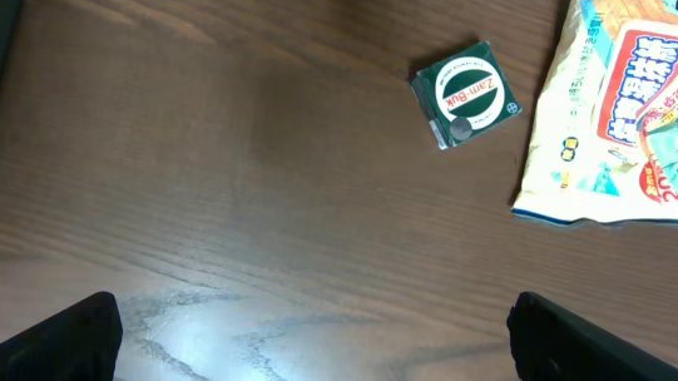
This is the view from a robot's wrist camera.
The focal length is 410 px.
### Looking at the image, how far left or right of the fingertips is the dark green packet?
113 mm right.

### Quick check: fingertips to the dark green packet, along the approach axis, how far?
228 mm.

